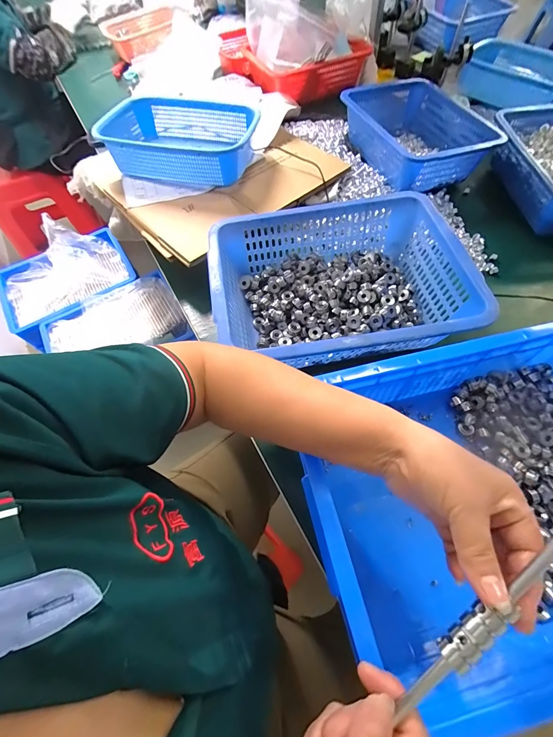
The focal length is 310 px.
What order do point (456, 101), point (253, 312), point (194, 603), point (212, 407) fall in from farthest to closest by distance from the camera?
point (456, 101) → point (253, 312) → point (212, 407) → point (194, 603)

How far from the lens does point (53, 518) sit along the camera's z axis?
0.552 feet

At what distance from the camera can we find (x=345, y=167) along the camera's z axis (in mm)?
660

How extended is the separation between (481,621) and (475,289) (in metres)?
0.368

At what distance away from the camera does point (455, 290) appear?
17.65 inches

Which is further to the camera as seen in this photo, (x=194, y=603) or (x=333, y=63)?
(x=333, y=63)

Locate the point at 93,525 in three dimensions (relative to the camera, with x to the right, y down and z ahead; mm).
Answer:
(-108, 93, 186)

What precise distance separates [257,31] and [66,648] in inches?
45.05

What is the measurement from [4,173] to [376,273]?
5.786ft

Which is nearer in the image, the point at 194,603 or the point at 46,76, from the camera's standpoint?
the point at 194,603

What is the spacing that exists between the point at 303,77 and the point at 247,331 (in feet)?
2.403

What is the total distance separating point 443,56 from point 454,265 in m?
0.591

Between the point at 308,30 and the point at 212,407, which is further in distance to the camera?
the point at 308,30

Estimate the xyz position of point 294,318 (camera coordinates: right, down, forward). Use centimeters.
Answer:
(2.8, -7.9, 49.5)

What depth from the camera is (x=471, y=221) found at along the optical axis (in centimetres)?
62.1

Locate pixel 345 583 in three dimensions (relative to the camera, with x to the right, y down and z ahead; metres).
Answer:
(0.059, 0.185, 0.269)

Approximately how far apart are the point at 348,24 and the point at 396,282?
2.416ft

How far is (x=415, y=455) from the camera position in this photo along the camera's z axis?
0.755 ft

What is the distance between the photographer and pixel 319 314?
0.489 metres

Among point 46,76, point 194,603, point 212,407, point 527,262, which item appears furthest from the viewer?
point 46,76

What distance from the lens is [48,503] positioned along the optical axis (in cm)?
16.9

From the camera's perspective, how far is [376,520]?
1.242 feet

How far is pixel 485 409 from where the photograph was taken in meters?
0.428
